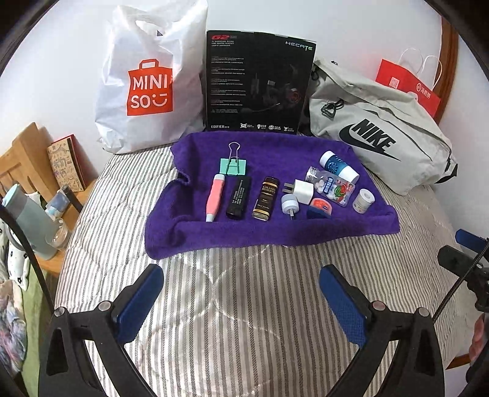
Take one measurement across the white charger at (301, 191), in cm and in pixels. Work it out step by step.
Actual span ≈ 4.3 cm
Edge pixels: (285, 187), (313, 195)
Span in pixels = √((313 - 285)² + (195 - 187)²) = 29 px
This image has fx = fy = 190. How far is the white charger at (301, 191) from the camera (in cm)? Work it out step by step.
Depth = focal length × actual span / span in pixels = 190 × 4.3 / 29 = 28.2 cm
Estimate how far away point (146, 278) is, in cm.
8.8
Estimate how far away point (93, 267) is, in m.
0.194
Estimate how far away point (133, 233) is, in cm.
23.2
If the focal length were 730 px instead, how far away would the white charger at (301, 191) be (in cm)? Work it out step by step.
Depth = focal length × actual span / span in pixels = 730 × 4.3 / 29 = 108.2 cm
